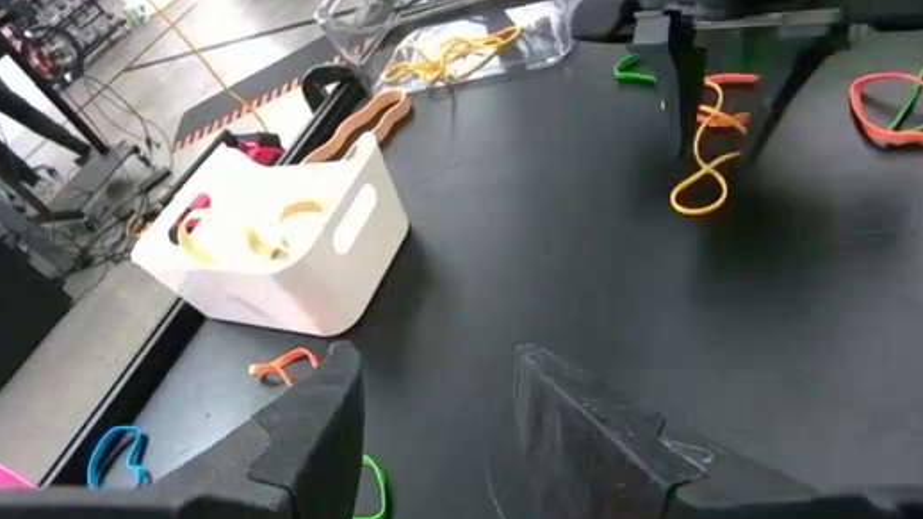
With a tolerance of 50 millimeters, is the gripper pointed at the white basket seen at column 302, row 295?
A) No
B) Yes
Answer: A)
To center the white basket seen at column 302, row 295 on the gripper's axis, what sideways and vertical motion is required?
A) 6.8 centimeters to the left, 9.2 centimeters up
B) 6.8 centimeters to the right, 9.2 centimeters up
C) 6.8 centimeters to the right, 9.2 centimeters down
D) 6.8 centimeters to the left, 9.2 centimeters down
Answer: D)
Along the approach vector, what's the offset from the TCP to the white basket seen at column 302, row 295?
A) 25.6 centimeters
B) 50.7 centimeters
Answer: A)
